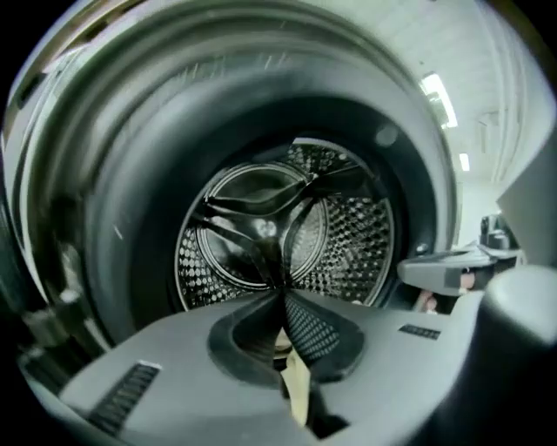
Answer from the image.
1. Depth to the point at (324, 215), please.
0.563 m.
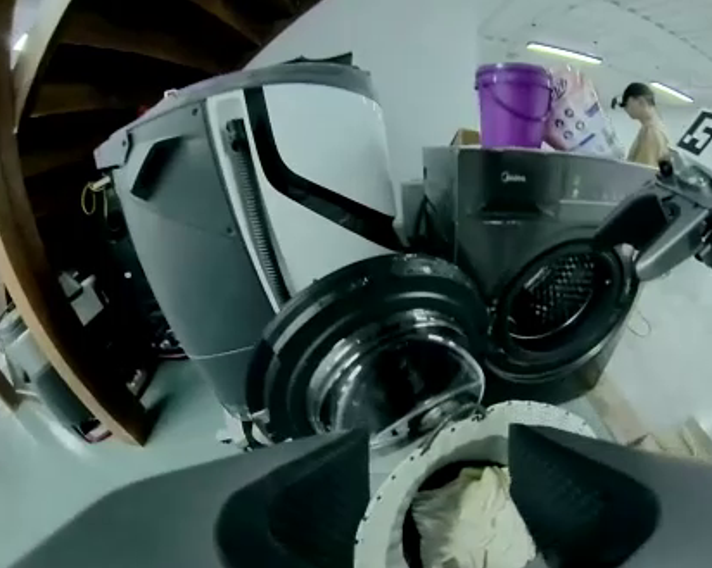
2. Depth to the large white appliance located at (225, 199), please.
0.515 m.
